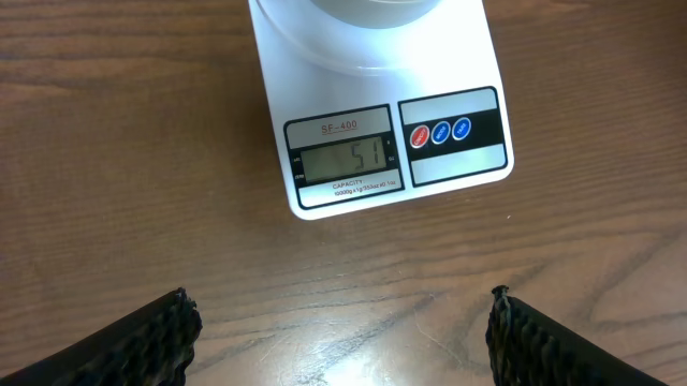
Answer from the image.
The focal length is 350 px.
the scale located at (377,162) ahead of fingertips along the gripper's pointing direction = 5.3 inches
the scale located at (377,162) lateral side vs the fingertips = Right
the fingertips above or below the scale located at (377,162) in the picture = Below
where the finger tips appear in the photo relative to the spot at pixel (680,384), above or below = Above
